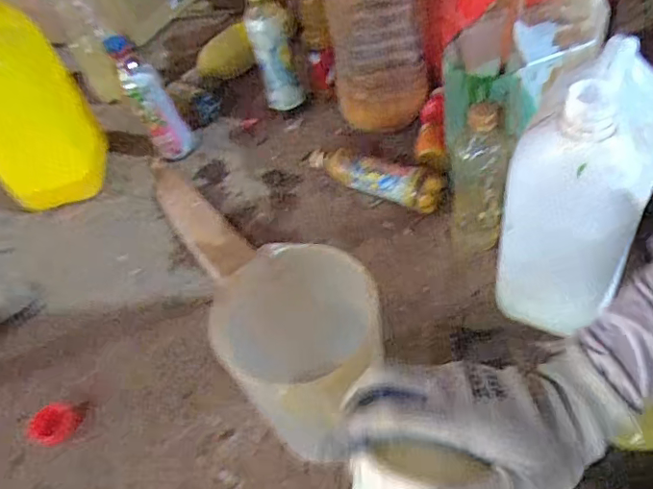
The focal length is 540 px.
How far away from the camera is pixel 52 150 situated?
855 mm

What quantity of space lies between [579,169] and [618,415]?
212 mm

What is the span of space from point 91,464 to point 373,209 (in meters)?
0.478

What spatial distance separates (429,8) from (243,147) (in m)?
0.386

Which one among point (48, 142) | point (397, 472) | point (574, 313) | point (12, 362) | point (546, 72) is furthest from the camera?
point (48, 142)

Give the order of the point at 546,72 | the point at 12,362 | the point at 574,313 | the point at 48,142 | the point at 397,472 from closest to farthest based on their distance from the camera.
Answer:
the point at 397,472 < the point at 574,313 < the point at 546,72 < the point at 12,362 < the point at 48,142

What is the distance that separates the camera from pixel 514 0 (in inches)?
24.33

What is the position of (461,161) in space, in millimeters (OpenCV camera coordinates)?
(158, -96, 611)

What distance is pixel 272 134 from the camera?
977 millimetres

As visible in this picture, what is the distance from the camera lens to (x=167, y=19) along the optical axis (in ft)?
4.360

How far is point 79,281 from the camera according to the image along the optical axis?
31.67 inches

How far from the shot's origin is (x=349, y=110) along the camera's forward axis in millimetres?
915

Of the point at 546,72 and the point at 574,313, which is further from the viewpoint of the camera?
the point at 546,72

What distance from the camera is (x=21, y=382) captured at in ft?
2.312

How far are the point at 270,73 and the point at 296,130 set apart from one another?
0.103 metres

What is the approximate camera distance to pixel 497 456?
0.273 m

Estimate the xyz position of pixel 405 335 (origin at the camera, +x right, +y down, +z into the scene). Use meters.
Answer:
(0.098, 0.112, 0.642)

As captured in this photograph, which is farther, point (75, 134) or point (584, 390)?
point (75, 134)

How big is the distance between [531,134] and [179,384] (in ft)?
1.583

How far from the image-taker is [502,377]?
0.316 m

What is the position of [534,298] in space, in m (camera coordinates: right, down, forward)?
(0.225, 0.058, 0.553)

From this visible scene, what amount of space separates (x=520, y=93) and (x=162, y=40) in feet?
3.350
